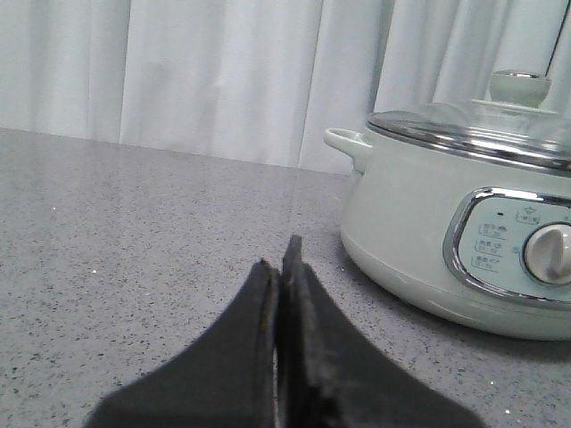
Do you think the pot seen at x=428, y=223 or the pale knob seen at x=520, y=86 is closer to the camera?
It looks like the pot is nearer.
